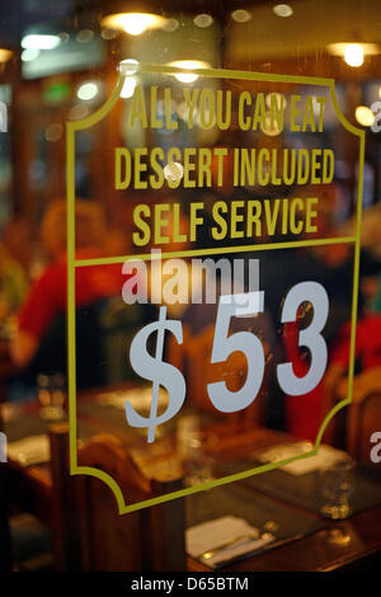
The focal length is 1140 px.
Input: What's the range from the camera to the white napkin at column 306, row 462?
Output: Approx. 2.46 m
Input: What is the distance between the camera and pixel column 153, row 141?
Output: Approx. 1.89 m
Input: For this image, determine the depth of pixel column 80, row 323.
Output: Approx. 1.84 m
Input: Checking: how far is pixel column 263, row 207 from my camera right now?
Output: Approx. 2.03 m
